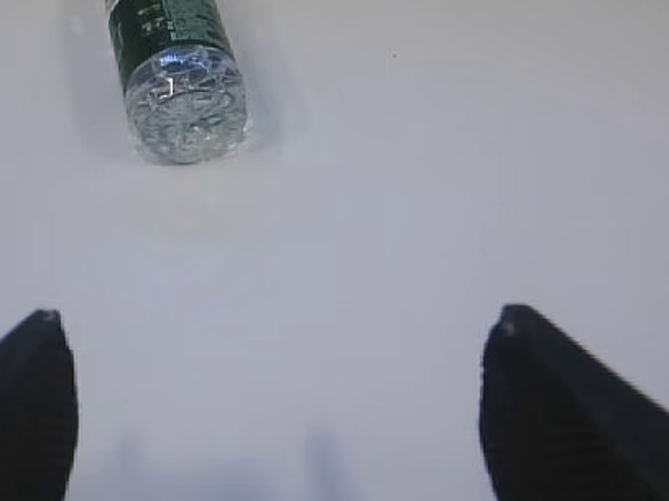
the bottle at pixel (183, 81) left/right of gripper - Left
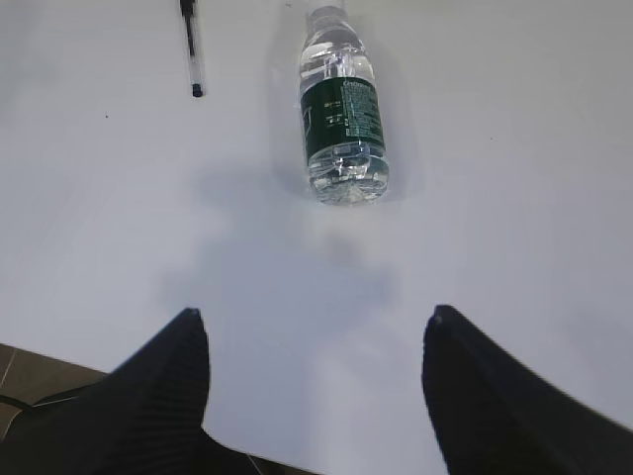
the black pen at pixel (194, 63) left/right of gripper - Left
